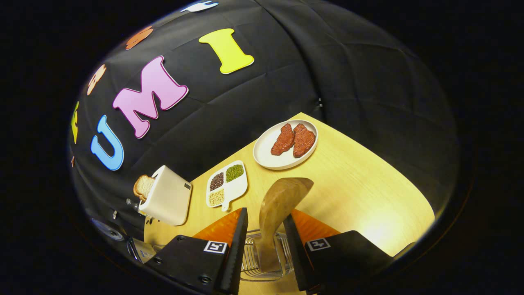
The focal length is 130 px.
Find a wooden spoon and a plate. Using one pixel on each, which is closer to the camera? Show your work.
Wooden spoon: at (282, 196), depth ≈ 8.9 cm
Plate: at (266, 157), depth ≈ 38.5 cm
Depths: 8.9 < 38.5
Closer: wooden spoon
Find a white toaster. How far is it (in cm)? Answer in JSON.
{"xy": [166, 196], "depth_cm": 32.5}
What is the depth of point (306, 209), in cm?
22.4
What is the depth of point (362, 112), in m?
0.52
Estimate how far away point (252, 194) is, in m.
0.32
